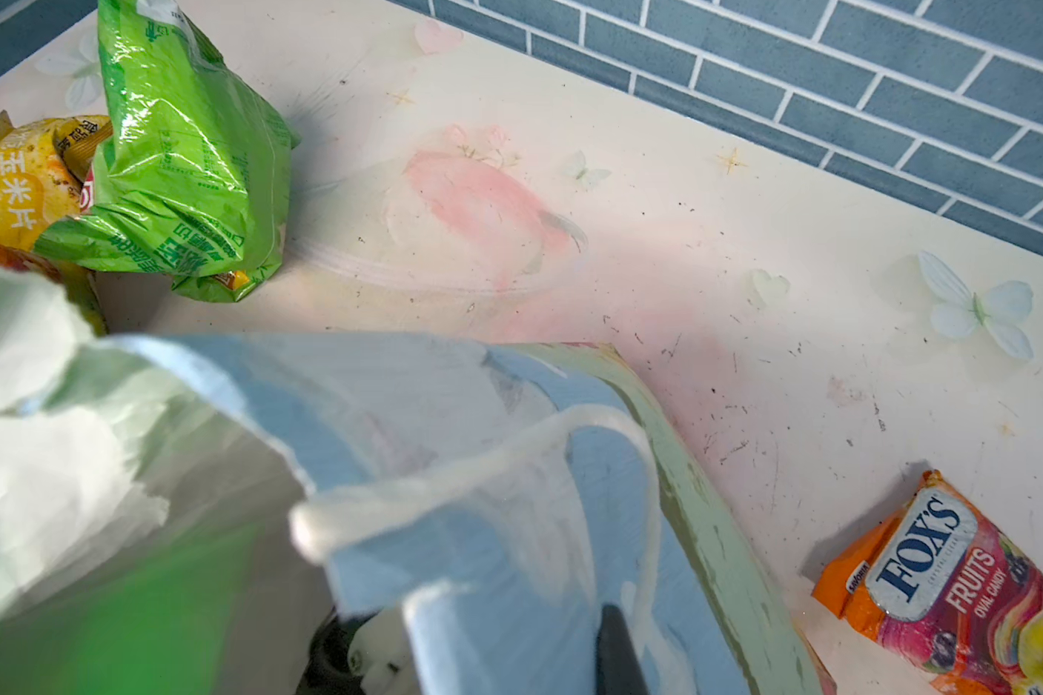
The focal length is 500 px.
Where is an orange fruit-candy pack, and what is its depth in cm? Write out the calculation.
Pixel: (932, 587)
Edges: (936, 688), (1031, 561)
Span in pixels = √((1031 - 936)² + (688 - 561)²) = 159 px
Actual span ≈ 9.5 cm
Depth = focal length × actual span / span in pixels = 500 × 9.5 / 159 = 29.9 cm
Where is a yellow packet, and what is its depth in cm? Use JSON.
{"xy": [32, 164], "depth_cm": 36.5}
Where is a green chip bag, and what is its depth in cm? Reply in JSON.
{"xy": [185, 213], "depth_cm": 32.1}
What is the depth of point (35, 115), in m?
0.457
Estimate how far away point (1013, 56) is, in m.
0.386
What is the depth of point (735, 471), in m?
0.369
